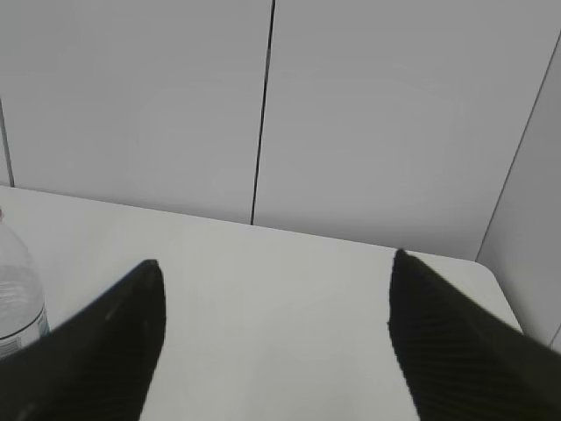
What translation, sideways and vertical only, points the jaws at the bottle seen at (x=17, y=299)? In metres, please. Roughly is fine.
Answer: 0.19 left, 0.13 down
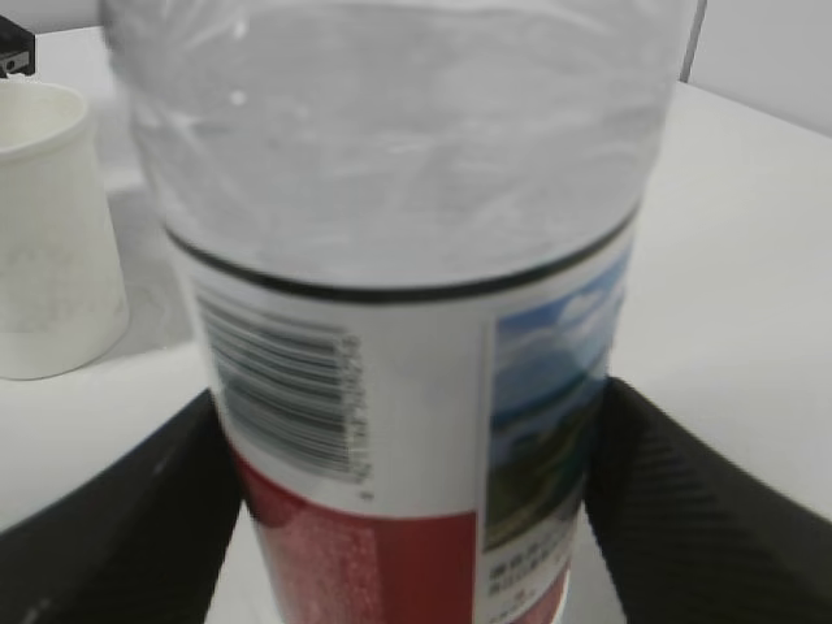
What translation, sideways and vertical only, points the jaws at the cup seen at (x=46, y=233)? In metres, please. Roughly is fine.
Answer: 0.12 left, 0.00 up
